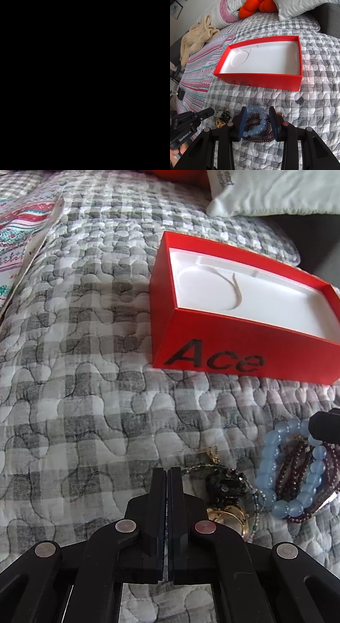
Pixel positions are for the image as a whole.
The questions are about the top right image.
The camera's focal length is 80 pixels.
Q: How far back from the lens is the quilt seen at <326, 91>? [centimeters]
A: 10.8 cm
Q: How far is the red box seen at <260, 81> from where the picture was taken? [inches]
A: 5.4 in
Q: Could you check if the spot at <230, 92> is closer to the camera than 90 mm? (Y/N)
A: N
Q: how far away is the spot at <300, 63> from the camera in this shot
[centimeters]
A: 9.7 cm
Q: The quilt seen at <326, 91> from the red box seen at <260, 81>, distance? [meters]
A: 0.130 m
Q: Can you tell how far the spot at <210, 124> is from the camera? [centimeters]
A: 18.5 cm
